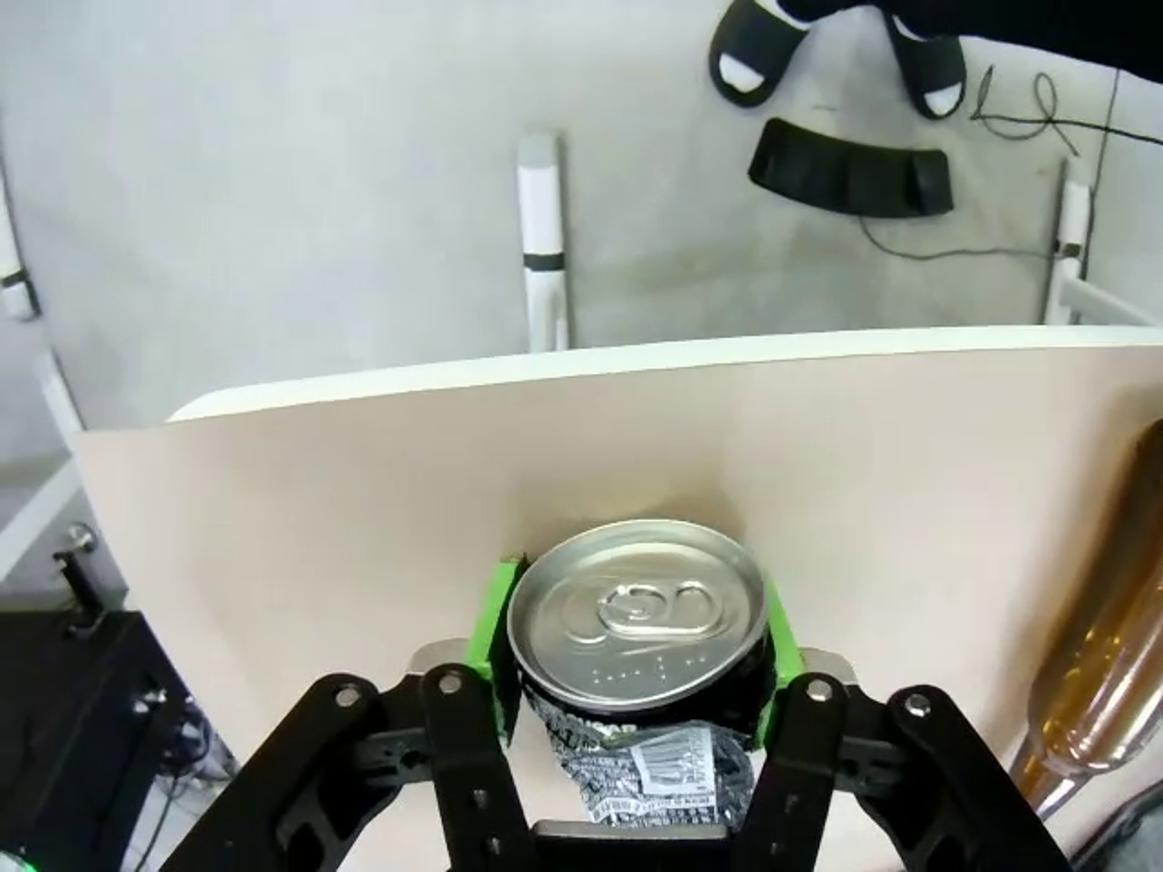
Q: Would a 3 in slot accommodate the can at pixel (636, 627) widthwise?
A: yes
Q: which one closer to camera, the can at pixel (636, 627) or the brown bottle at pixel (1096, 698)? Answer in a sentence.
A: In the depth comparison of the can at pixel (636, 627) and the brown bottle at pixel (1096, 698), the closer one is the can.
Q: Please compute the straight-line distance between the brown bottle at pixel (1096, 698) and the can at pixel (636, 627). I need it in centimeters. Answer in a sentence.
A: The estimated distance from the can at pixel (636, 627) to the brown bottle at pixel (1096, 698) is 15.9 cm.
